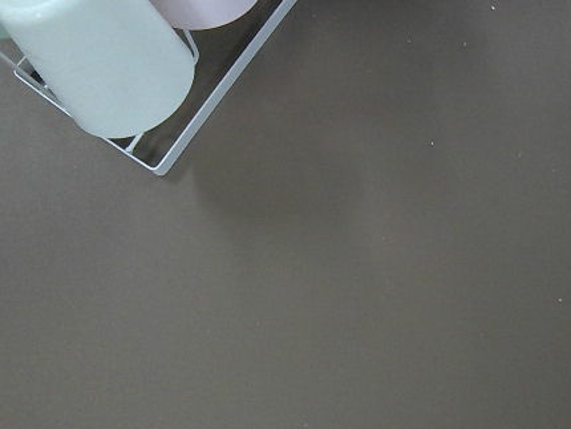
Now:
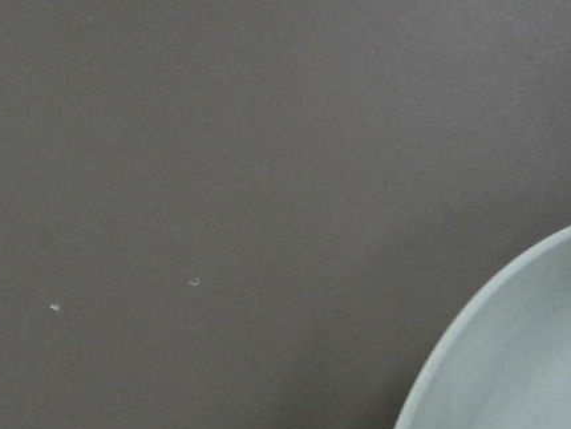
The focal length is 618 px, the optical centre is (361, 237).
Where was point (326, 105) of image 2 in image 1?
out of view
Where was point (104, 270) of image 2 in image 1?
out of view
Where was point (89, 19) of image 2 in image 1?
[551, 163]
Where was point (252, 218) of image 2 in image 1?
out of view
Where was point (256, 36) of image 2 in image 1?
out of view
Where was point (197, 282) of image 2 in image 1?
out of view
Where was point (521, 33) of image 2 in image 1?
out of view
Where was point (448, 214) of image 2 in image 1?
out of view
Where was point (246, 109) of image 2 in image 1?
out of view
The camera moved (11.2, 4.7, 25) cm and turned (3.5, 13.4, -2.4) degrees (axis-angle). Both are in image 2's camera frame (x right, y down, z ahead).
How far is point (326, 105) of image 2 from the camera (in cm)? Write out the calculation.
Match in image 1: out of view, so can't triangulate
Estimated depth ~ 19.5 cm
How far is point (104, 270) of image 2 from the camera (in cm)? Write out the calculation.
Match in image 1: out of view, so can't triangulate
Estimated depth ~ 17.0 cm
